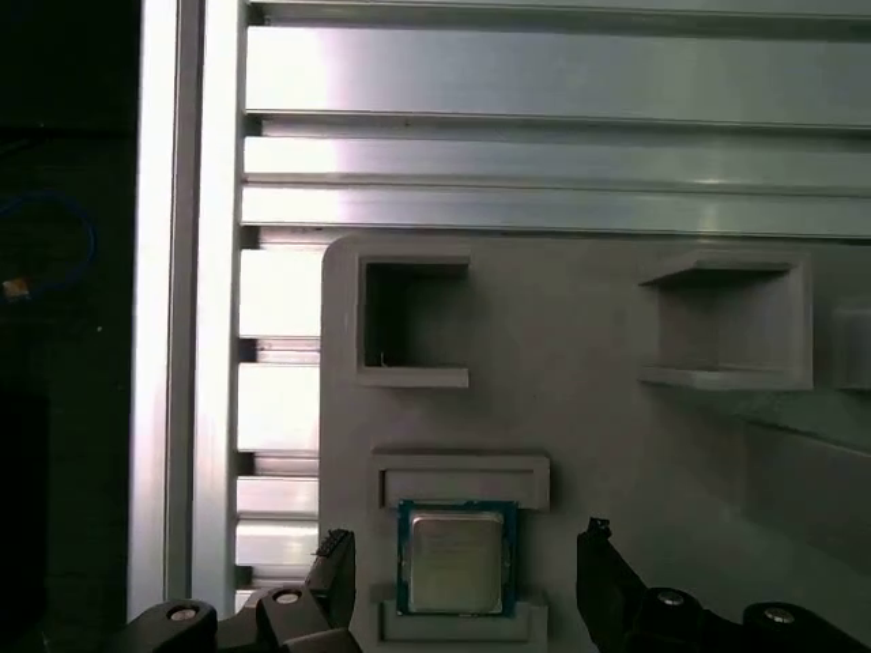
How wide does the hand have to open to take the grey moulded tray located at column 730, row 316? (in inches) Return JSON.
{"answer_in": 1.9}

